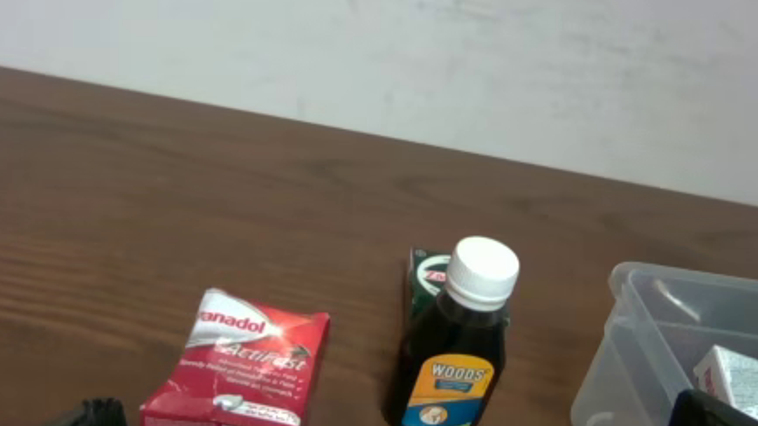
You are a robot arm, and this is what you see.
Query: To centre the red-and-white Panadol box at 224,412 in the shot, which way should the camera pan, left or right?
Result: Left.
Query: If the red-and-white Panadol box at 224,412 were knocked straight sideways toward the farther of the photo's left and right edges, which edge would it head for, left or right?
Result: Right.
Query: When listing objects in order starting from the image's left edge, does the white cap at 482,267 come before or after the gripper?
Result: After.
